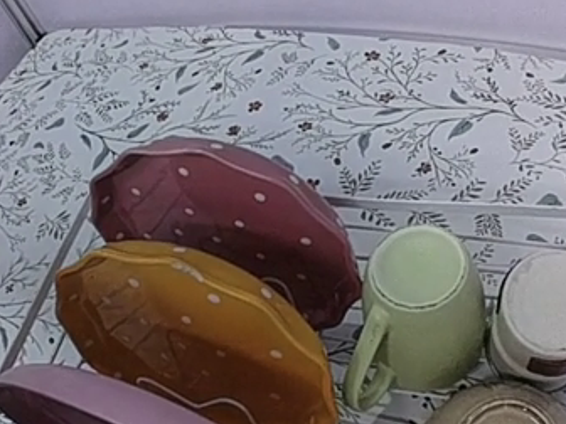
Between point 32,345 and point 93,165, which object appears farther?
point 93,165

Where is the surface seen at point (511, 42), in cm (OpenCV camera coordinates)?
(26.3, -19.4, 60.6)

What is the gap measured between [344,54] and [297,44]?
0.222 feet

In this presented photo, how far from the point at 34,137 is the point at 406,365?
0.602 meters

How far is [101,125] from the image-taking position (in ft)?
2.278

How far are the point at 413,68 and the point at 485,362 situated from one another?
34.6 cm

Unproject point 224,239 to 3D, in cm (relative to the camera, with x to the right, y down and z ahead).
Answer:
(-4.0, 1.9, 39.0)

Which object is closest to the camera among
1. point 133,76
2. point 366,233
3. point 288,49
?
point 366,233

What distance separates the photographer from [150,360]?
1.179 ft

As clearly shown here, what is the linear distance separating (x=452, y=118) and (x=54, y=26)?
2.369 ft

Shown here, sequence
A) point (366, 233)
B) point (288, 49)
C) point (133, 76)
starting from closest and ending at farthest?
point (366, 233) < point (288, 49) < point (133, 76)

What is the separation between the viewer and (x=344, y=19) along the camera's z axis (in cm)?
68.0

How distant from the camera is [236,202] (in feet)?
1.171

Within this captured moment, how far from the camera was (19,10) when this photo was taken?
904 mm

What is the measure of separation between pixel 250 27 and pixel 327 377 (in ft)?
1.825

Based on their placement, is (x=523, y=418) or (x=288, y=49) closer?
(x=523, y=418)

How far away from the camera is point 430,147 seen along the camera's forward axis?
1.736 ft

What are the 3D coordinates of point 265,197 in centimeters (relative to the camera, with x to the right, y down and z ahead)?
(-1.1, -0.9, 34.4)

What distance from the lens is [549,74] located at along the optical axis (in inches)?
21.45

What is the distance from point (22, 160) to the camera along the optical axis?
2.297ft

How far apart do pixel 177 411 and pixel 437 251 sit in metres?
0.164

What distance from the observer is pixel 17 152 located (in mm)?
716

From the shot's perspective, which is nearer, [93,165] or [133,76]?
[93,165]
